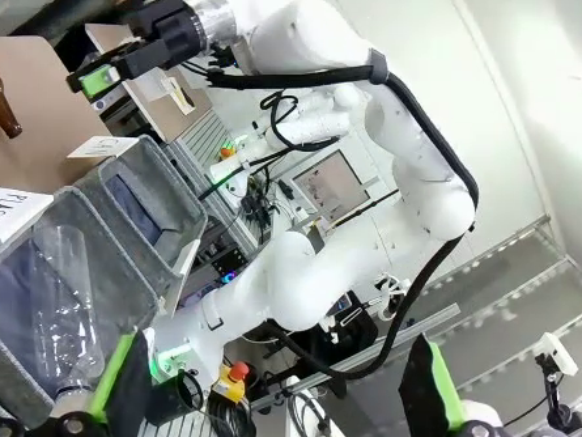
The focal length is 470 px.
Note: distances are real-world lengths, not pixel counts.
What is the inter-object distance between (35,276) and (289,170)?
8.124 feet

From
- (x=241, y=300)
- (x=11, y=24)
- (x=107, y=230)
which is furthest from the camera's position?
(x=11, y=24)

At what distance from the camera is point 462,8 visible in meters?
2.85

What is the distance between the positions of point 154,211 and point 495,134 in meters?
2.95

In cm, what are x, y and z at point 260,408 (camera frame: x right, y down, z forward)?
(-7.9, 54.8, 129.1)

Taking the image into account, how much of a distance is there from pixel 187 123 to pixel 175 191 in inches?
53.32

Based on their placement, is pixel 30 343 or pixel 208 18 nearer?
pixel 30 343

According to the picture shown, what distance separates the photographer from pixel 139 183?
0.95 meters

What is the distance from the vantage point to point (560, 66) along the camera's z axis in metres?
2.24

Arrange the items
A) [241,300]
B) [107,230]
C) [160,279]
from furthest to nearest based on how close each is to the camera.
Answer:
[241,300] > [160,279] > [107,230]

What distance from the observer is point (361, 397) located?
10.925 ft

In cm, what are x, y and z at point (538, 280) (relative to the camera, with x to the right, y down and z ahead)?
(193.1, 46.1, 333.2)

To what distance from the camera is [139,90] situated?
1854 mm

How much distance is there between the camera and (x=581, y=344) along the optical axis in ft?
8.99

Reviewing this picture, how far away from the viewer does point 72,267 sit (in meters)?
0.62

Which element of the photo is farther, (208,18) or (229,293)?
(229,293)

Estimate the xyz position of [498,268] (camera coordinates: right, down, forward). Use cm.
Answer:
(170.7, 39.5, 362.0)

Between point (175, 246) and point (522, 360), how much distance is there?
277.8 centimetres

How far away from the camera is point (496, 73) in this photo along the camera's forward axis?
2997 mm

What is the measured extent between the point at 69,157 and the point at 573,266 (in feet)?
11.96

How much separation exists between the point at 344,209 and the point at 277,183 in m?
0.47

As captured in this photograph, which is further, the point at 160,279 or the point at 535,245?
the point at 535,245

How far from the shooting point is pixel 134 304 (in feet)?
2.17
